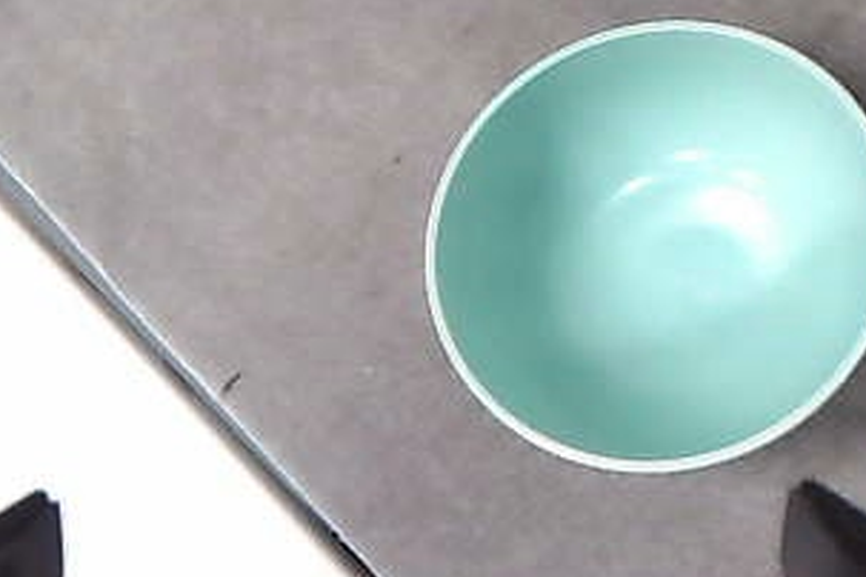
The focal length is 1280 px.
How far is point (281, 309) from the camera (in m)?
0.423
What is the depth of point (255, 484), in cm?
40.8
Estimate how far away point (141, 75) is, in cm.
48.0
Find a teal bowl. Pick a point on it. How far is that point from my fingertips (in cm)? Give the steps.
Where the fingertips would meet: at (433, 528), depth ≈ 12.3 cm
Teal bowl: at (664, 238), depth ≈ 37.5 cm
Ahead = object depth − fingertip depth = 37.5 − 12.3 = 25.2 cm
Right of the fingertips ≈ 6.9 cm
Down from the fingertips ≈ -2.4 cm
Distance = √(ahead² + right² + down²) = √(25.2² + 6.9² + (-2.4)²) = 26.2 cm
